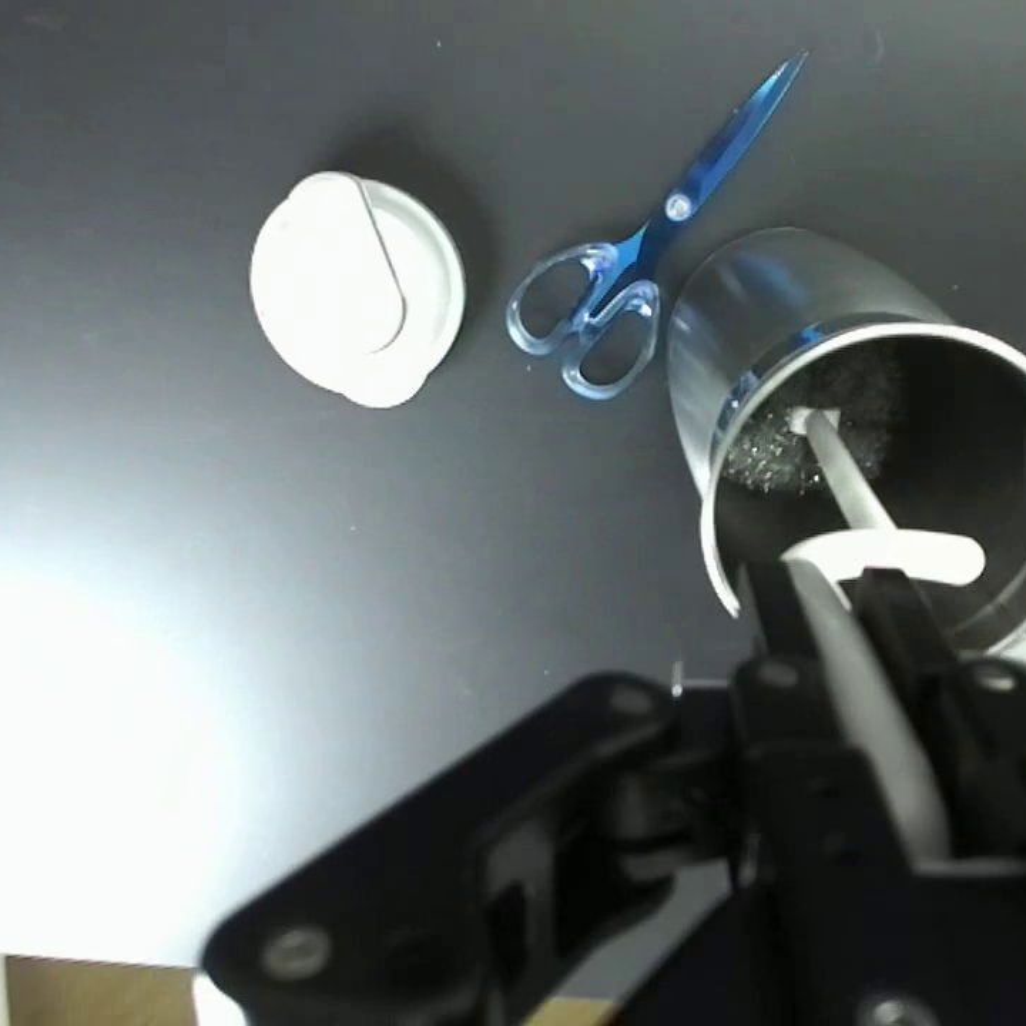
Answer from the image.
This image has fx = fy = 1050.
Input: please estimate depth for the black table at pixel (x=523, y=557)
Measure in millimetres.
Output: 483 mm.
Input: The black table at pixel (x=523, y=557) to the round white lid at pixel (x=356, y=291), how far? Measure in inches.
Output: 5 in.
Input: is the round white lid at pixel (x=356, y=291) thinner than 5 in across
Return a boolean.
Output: True
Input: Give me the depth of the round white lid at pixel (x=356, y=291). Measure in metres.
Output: 0.43 m.
